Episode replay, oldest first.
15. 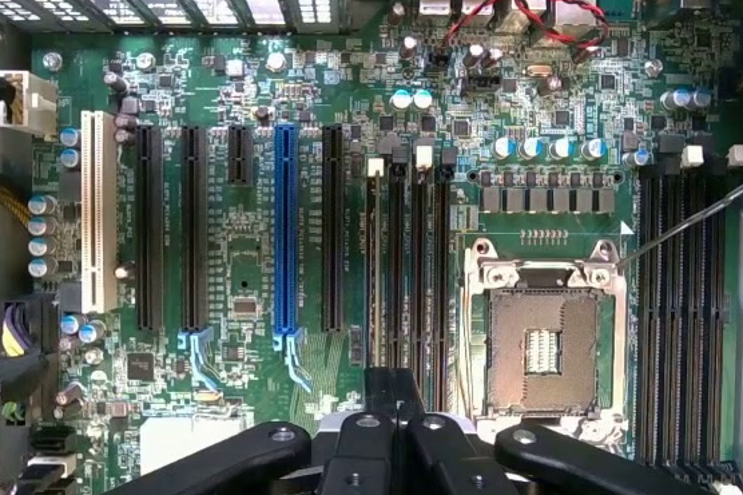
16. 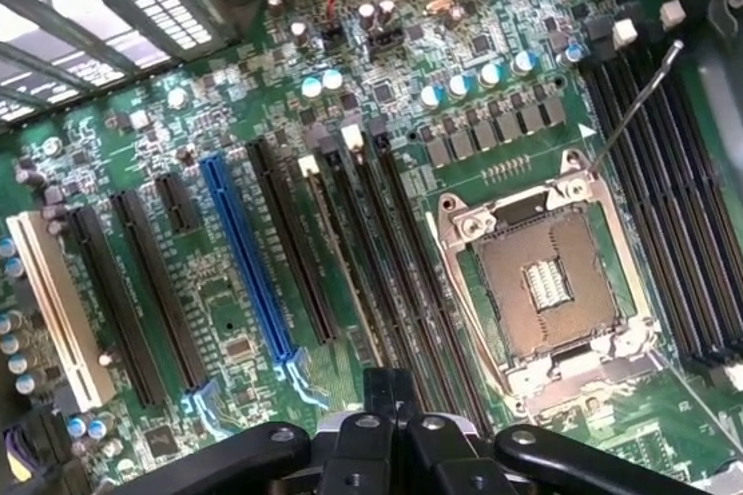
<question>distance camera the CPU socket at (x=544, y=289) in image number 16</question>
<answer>It's about 22.6 centimetres away.</answer>
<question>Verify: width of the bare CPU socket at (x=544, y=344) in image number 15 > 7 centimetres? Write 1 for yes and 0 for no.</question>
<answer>0</answer>
